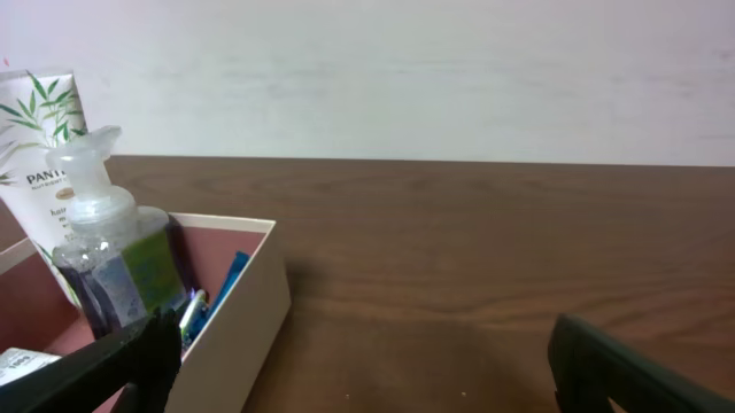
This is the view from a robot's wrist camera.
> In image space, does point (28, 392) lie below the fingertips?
Yes.
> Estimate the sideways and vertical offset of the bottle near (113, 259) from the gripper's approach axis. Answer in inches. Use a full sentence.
The sideways and vertical offset from the gripper's axis to the bottle near (113, 259) is 6.9 inches left and 2.7 inches down.
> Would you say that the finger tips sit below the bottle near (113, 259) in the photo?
Yes.
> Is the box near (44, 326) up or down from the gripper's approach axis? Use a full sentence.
In the end effector's frame, the vertical direction toward the box near (44, 326) is down.
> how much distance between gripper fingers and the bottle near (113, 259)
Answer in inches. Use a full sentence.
The bottle near (113, 259) is located 9.3 inches from the end effector's fingertips.
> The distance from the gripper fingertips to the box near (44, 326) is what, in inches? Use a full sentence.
The gap between the jaw tips and the box is about 13.3 inches.
